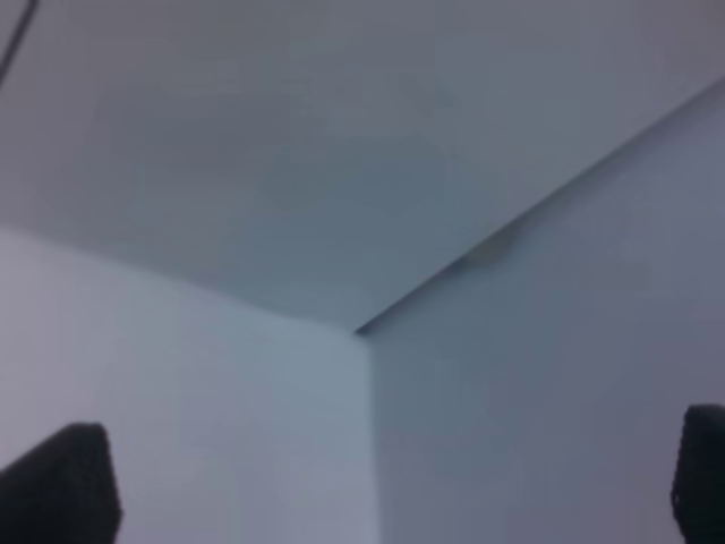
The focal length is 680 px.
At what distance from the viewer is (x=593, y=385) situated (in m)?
0.514

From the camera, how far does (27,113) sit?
0.452m

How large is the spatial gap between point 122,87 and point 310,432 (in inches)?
13.02

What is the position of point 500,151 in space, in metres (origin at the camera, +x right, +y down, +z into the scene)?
(0.105, -0.093, 0.511)

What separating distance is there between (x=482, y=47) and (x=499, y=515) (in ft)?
1.154

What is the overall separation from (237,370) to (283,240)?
123 millimetres

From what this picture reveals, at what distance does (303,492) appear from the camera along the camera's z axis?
577mm

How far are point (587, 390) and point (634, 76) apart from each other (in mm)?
227

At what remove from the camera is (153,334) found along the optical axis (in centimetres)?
57.0

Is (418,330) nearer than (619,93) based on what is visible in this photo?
No

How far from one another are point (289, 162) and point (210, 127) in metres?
0.063

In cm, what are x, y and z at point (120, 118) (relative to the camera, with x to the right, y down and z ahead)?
(-16.0, -10.6, 45.9)

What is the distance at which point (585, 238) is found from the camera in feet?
1.828

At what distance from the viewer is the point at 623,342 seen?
1.658 feet

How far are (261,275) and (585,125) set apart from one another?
299mm

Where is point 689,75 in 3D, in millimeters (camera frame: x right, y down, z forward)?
(223, -136, 467)

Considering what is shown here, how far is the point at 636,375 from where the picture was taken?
19.33 inches

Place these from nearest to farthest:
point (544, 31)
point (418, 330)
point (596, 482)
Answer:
1. point (544, 31)
2. point (596, 482)
3. point (418, 330)

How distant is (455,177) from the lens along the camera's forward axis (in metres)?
0.531

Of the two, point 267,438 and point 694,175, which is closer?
point 694,175

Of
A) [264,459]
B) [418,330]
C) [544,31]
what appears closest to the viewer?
[544,31]

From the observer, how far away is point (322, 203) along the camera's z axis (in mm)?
543

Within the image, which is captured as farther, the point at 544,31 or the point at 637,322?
the point at 637,322
